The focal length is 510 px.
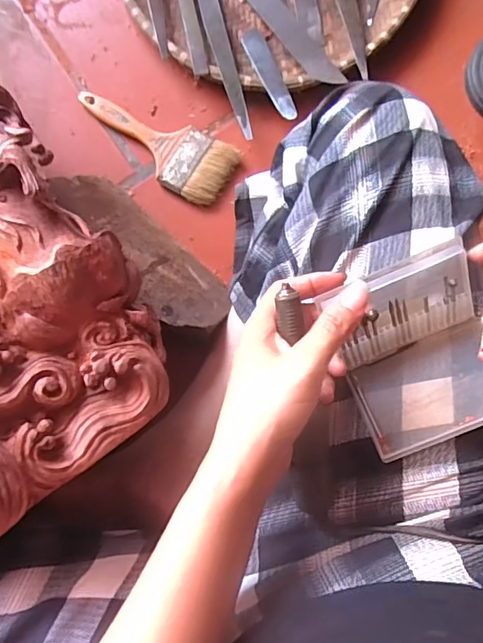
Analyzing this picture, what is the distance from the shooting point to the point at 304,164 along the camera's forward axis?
1.354 feet

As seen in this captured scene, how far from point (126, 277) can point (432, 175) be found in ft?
0.776

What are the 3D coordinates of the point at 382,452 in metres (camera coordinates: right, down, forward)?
(0.093, 0.086, 0.332)

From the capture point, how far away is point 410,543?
1.046 feet

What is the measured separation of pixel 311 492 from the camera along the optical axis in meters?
0.332

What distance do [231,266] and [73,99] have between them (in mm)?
250

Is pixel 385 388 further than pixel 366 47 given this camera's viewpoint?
No

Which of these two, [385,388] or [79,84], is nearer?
[385,388]

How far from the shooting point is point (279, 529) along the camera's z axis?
352 mm

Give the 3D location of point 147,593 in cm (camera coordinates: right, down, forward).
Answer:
(-4.9, 14.1, 26.1)

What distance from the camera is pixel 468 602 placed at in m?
0.285

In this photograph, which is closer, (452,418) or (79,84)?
(452,418)

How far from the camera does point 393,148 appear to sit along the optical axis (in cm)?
37.9

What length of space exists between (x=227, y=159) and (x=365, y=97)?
169 millimetres

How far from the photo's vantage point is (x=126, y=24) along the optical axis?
0.542 meters

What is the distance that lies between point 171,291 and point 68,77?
28.4 centimetres

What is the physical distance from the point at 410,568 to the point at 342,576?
0.137 ft

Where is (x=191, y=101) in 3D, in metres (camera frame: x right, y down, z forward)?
(-0.053, -0.236, 0.542)

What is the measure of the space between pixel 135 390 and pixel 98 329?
0.154 feet

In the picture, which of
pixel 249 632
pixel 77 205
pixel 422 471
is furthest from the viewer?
pixel 77 205

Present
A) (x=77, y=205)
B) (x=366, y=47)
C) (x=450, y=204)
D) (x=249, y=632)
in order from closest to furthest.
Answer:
(x=249, y=632)
(x=450, y=204)
(x=77, y=205)
(x=366, y=47)

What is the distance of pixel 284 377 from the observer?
0.907ft

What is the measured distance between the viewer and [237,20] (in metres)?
0.542
